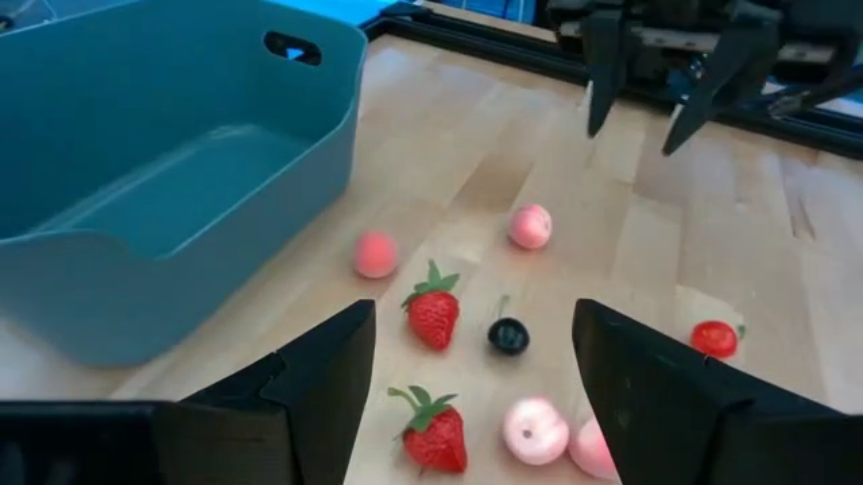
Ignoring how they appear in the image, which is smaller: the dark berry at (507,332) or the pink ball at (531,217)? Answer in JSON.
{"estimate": "dark berry"}

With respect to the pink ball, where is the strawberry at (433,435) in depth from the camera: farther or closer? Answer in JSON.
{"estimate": "closer"}

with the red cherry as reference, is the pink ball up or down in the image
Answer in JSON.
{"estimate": "up"}

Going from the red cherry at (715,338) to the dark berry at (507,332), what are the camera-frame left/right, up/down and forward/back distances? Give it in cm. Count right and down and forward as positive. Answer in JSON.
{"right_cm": -13.4, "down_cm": -0.7, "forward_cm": -1.0}

